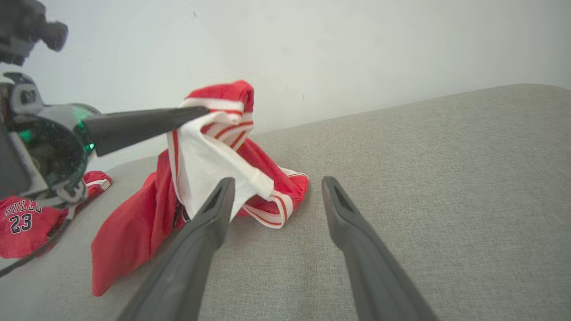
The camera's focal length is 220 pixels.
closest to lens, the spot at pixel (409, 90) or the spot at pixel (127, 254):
The spot at pixel (127, 254)
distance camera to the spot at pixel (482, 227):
18 centimetres
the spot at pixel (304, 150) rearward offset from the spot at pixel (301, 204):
9 centimetres
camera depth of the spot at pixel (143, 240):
26 centimetres
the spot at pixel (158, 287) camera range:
6 centimetres
